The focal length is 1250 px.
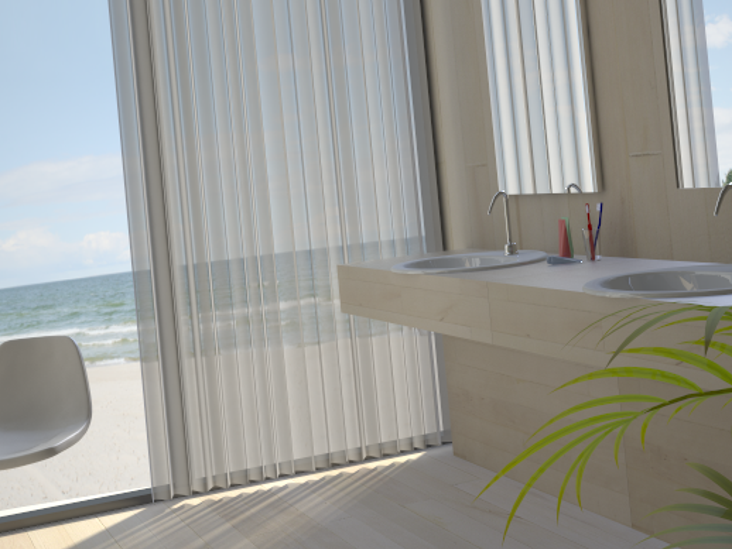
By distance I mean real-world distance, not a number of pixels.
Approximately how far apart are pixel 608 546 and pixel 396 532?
0.68m

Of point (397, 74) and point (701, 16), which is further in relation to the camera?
point (397, 74)

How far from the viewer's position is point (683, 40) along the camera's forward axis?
3.39 metres

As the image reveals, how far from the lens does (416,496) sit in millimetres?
4324

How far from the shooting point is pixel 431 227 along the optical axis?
4.85m

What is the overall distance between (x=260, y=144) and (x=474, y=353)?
1084 mm

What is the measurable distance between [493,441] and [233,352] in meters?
0.98

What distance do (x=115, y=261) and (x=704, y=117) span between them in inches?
466

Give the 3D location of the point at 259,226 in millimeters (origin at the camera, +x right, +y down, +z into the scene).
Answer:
(-390, -179, 4628)

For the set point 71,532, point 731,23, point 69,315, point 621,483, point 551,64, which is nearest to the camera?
point 731,23

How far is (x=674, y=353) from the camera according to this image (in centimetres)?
115

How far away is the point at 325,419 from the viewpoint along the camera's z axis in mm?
4702

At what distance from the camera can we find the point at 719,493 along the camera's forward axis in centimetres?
329

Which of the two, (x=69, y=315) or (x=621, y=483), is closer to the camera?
(x=621, y=483)

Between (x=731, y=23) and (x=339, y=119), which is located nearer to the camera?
(x=731, y=23)

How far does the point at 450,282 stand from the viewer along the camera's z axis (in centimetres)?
373

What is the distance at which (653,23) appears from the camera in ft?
11.5

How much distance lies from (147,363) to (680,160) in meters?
2.03

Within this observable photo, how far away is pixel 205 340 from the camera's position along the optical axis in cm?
457

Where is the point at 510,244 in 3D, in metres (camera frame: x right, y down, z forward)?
(0.48, -0.10, 4.15)

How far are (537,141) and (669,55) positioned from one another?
2.53ft

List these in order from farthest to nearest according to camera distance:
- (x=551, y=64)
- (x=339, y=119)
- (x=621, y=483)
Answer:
(x=339, y=119) → (x=551, y=64) → (x=621, y=483)

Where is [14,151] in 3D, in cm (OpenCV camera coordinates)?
(-394, -139, 1421)
